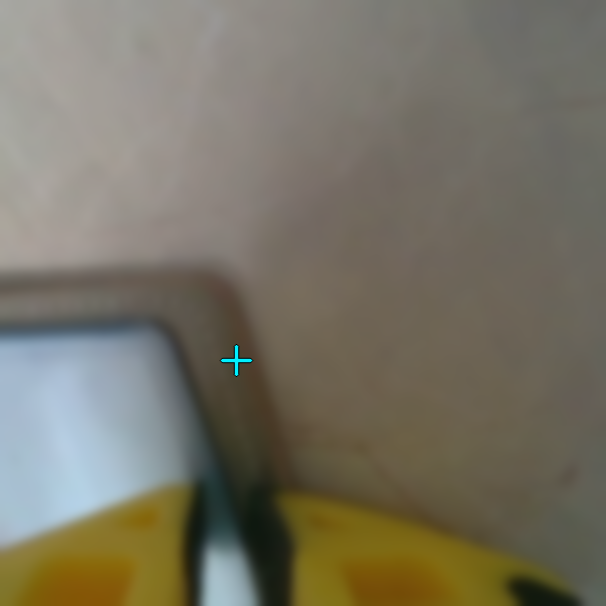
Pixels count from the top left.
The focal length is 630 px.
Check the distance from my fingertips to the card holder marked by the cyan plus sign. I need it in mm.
26mm
